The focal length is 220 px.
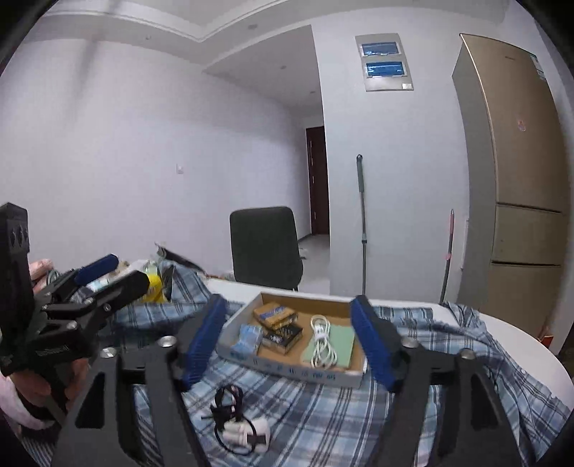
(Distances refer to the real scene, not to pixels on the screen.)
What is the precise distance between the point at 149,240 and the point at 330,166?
4.955ft

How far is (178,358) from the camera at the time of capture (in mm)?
71

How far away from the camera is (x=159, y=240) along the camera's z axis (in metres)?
1.66

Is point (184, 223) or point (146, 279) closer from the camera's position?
point (146, 279)

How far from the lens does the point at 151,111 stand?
1.37m

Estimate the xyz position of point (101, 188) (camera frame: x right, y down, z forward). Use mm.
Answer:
(-1310, -367, 1130)

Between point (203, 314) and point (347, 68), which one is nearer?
point (203, 314)

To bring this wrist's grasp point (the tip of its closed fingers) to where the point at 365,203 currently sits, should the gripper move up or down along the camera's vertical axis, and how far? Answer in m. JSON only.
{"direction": "up", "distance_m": 0.269}

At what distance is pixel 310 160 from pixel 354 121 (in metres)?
3.04

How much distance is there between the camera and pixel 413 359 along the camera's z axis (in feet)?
0.21

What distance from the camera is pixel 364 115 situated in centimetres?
119.9

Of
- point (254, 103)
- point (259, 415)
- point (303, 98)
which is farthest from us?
point (303, 98)

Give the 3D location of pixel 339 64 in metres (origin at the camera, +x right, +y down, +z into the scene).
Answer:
(0.380, -1.232, 1.153)

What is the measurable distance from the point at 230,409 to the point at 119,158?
5.757ft

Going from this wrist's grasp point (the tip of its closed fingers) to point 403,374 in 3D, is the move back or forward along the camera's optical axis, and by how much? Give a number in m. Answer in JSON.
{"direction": "back", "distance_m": 0.067}

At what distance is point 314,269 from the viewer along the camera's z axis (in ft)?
9.34

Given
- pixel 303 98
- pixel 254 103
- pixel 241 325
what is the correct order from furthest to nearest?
pixel 303 98, pixel 254 103, pixel 241 325

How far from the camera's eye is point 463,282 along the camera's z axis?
102.9cm

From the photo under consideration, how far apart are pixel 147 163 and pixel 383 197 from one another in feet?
5.85

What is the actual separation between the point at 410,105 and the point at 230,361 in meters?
1.54

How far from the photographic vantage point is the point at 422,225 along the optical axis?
1186 mm

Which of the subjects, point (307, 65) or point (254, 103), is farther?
point (254, 103)

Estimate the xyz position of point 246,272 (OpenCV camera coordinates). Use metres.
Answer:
(-0.228, 0.185, 1.254)

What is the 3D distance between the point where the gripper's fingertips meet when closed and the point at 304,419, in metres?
0.20

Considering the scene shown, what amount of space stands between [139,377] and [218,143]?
2453mm

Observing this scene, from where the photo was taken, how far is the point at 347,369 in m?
0.27

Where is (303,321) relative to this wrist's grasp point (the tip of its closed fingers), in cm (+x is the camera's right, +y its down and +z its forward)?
(3.4, 12.8, 29.5)
